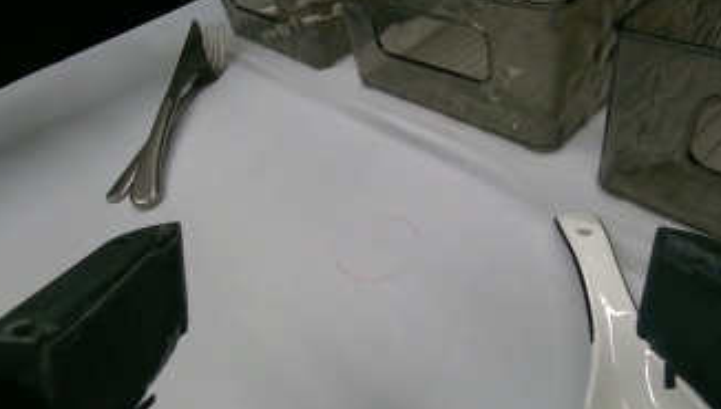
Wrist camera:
1. Checking: how far is the spot at (x=160, y=142) from the spot at (x=293, y=403)? Answer in centimeters.
Just about 22 centimeters.
2. What's the 3D distance the spot at (x=624, y=312) to the spot at (x=434, y=290)? Answer in centimeters.
7 centimeters or so.
3. Of the spot at (x=624, y=312) and the spot at (x=434, y=290), which is a longer way from the camera?
My answer is the spot at (x=434, y=290).
4. I'm checking: the spot at (x=160, y=142) further than 20 centimeters from the camera?
yes
5. Please give distance of the spot at (x=326, y=337) from the spot at (x=695, y=166). Answer in centimeters.
Just about 15 centimeters.
6. Estimate depth: the spot at (x=293, y=403). Answer in centimeters.
The spot at (x=293, y=403) sits about 18 centimeters away.
7. Could you estimate how far the spot at (x=695, y=166) is from the camera? Answer in centimeters.
Looks like 17 centimeters.
